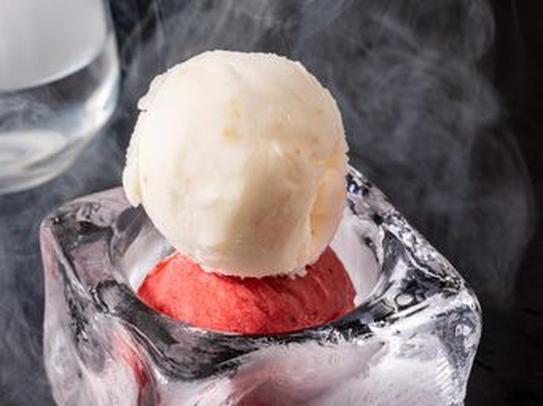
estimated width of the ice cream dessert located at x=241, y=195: 5 cm.
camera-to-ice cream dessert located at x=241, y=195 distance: 45 cm.
